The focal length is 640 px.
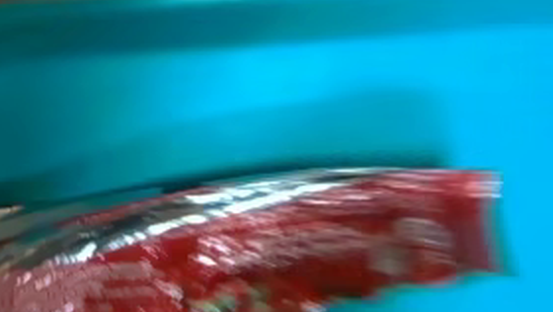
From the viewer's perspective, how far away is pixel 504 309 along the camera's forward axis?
18.2 centimetres

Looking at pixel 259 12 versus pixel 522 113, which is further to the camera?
pixel 522 113

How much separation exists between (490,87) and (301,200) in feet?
0.190

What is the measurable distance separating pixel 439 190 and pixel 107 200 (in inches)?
3.14

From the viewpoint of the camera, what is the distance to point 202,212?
148mm

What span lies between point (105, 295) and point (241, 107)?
2.14 inches

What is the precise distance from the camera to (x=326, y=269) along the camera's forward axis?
0.517 ft

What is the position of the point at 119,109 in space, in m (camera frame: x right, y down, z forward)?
(-0.038, -0.011, 0.149)

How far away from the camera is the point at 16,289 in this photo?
13.7cm

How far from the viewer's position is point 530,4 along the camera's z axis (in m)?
0.166

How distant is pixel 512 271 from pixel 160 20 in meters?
0.113

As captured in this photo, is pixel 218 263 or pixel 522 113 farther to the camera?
pixel 522 113

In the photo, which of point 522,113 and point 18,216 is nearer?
point 18,216

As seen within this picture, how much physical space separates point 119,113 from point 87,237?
3.0 centimetres

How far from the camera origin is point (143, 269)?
0.144 meters

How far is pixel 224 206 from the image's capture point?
14.9 centimetres

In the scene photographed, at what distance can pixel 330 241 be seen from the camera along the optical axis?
0.157m

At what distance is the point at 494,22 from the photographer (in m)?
0.168

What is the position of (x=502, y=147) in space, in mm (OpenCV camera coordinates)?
(56, -2, 174)

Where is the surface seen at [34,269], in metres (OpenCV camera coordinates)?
(-0.054, 0.026, 0.138)
